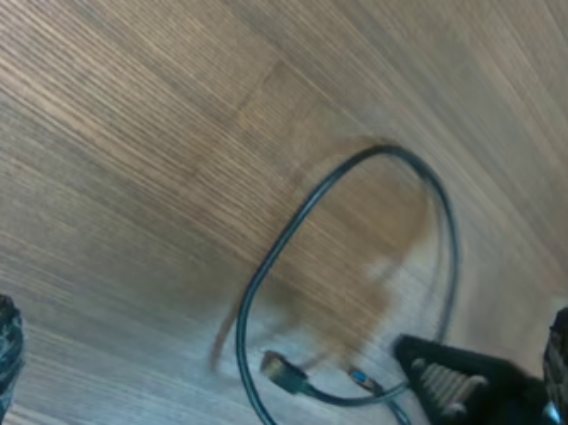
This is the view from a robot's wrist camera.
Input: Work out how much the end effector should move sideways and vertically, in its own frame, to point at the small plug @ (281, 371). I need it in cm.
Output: Move the gripper 0.6 cm to the left and 22.0 cm down.
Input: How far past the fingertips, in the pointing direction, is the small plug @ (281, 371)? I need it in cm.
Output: That'd be 18.1 cm.
